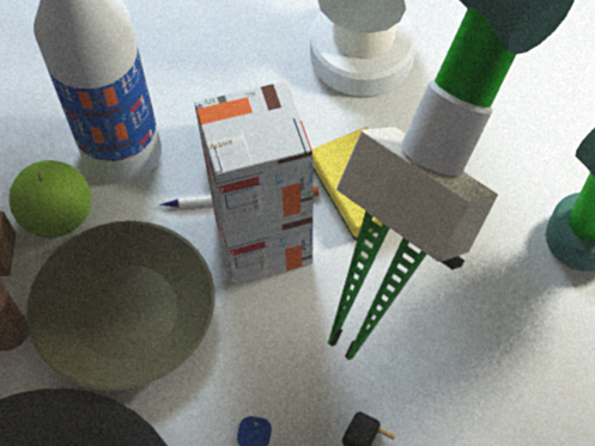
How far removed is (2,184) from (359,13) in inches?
14.64

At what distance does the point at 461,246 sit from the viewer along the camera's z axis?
0.631 meters

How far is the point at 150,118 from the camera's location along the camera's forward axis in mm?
889

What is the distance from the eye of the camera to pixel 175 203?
91.2 cm

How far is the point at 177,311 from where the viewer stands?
86.3 cm

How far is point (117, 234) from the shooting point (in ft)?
2.901

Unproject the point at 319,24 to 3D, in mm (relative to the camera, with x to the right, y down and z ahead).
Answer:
(22, -201, 980)

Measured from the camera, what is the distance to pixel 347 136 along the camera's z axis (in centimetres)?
92.5

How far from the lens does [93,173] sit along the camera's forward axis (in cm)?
93.1

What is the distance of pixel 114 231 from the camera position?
2.898ft

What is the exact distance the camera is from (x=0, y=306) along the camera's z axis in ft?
2.616

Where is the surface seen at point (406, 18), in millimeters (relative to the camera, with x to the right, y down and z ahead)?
(111, -209, 983)

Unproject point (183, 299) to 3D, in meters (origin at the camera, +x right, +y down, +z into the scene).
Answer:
(-0.100, 0.068, 0.865)
